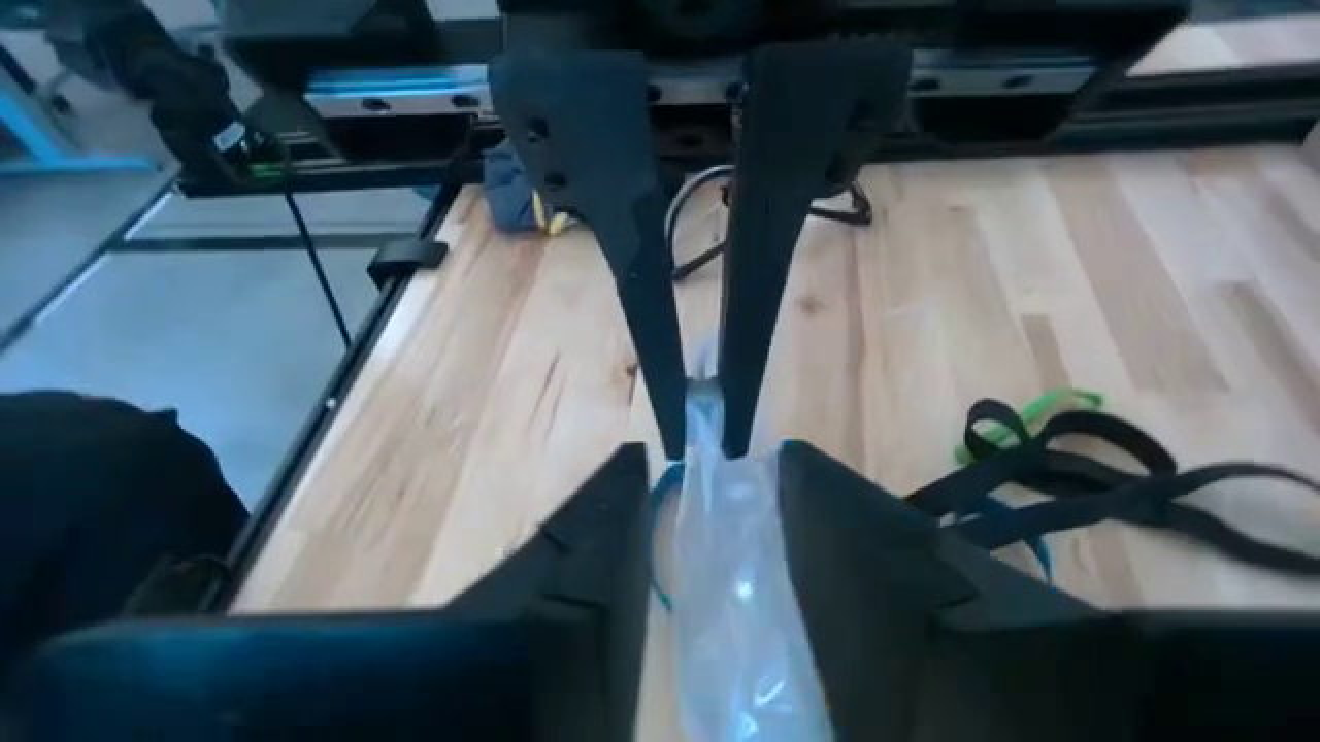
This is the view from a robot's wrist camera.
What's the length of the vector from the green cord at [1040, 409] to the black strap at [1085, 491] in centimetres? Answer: 4.6cm
